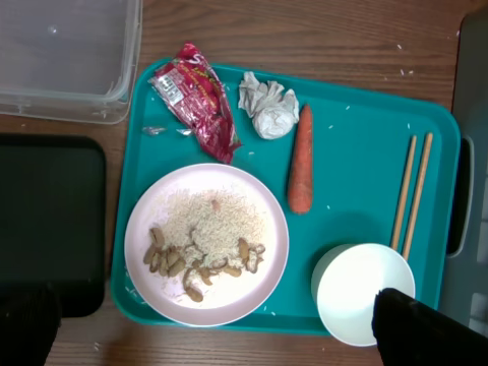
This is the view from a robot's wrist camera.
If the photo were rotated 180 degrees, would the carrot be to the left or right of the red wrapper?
left

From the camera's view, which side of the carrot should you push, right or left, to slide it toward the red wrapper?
right

